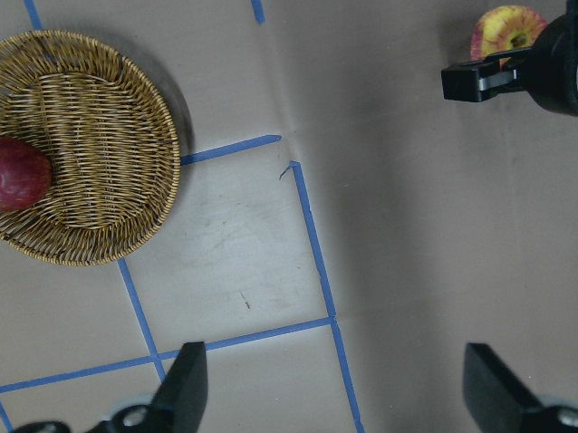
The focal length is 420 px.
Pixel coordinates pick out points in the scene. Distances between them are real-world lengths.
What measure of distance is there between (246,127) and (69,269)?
0.280 meters

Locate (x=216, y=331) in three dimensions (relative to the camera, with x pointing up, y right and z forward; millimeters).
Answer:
(-145, -91, 531)

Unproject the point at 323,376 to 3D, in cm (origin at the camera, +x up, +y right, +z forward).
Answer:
(-20.7, 4.5, 54.2)

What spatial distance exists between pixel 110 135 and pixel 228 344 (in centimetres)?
29.0

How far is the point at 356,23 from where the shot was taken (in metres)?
0.448

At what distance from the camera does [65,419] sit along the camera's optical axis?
0.564m

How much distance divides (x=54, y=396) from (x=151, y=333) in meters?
0.164

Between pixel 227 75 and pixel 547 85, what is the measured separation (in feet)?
1.013

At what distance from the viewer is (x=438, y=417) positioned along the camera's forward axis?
552 mm

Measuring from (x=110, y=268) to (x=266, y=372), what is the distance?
237mm

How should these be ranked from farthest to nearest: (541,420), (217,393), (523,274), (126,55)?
1. (217,393)
2. (523,274)
3. (126,55)
4. (541,420)

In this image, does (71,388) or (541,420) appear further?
(71,388)

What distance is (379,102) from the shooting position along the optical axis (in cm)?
46.6

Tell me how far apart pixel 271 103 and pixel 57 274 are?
333 millimetres

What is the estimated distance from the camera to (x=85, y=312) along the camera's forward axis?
528 millimetres

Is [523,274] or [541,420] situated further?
[523,274]

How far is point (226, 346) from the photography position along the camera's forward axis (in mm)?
536

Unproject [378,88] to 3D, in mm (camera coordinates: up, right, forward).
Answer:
(142, 99, 462)

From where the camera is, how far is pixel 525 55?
319 millimetres

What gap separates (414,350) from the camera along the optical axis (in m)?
0.531

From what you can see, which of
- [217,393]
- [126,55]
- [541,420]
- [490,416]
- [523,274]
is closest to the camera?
[541,420]

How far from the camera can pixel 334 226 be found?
0.498 metres
